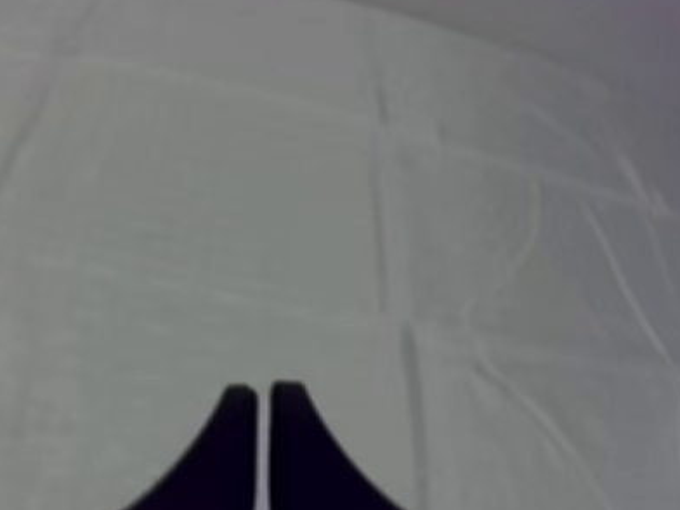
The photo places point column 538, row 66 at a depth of 24.9 inches.
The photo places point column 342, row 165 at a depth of 17.3 inches.
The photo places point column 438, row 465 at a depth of 12.0 inches.
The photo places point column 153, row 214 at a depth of 14.4 inches.
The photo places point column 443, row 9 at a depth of 24.4 inches.
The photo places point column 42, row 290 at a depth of 12.1 inches.
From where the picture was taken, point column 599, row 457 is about 13.1 inches away.
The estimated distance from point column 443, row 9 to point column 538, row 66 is 4.3 inches.
